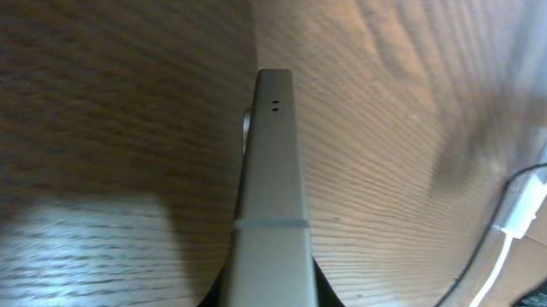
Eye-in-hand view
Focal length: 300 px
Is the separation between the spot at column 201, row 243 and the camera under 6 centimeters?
No

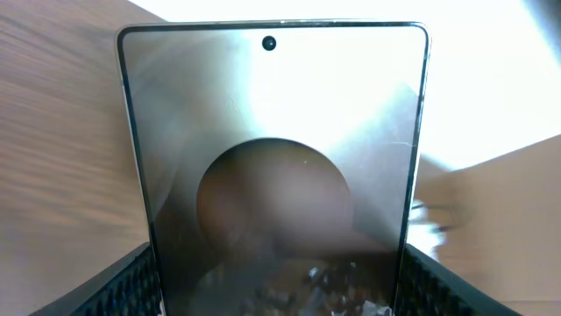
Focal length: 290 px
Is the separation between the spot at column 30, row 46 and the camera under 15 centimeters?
No

